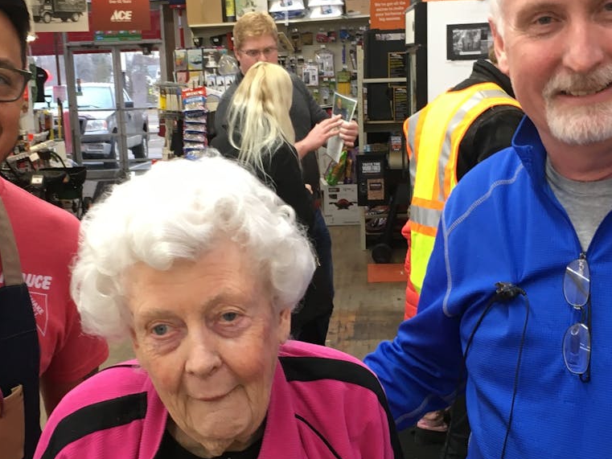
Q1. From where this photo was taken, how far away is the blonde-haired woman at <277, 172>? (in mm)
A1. 3732 mm

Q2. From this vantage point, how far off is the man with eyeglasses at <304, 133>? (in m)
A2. 4.19 m

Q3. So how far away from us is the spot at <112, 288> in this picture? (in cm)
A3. 191 cm

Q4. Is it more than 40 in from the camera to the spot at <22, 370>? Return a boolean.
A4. true

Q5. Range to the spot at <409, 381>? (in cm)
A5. 219 cm

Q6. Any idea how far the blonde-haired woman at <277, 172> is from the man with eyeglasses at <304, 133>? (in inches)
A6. 20 in

